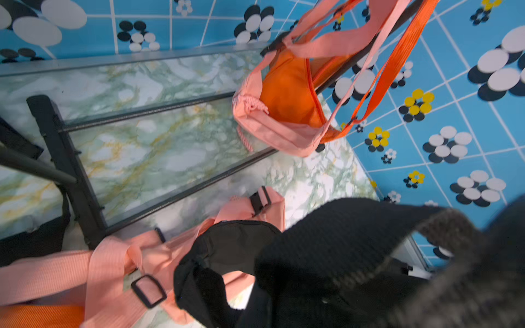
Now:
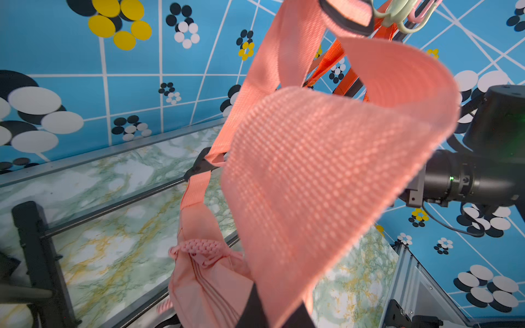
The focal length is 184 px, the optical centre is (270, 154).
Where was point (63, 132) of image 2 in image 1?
[66, 26]
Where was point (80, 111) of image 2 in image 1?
[82, 4]
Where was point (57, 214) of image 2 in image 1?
[71, 113]
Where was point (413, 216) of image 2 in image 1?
[409, 178]
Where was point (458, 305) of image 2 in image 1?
[424, 255]
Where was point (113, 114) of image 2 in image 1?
[118, 15]
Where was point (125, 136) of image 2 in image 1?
[132, 46]
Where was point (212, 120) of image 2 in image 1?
[224, 46]
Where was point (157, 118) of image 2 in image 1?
[166, 30]
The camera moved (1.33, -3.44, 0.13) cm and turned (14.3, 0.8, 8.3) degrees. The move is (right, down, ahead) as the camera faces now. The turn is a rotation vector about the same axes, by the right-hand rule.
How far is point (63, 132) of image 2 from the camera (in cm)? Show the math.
Same point in image 1: (66, 26)
Lens distortion: small, but non-square pixels can throw off triangulation
Depth ≈ 37.4 cm
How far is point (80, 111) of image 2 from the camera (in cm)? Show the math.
Same point in image 1: (82, 4)
Lens distortion: small, but non-square pixels can throw off triangulation
Depth ≈ 36.6 cm
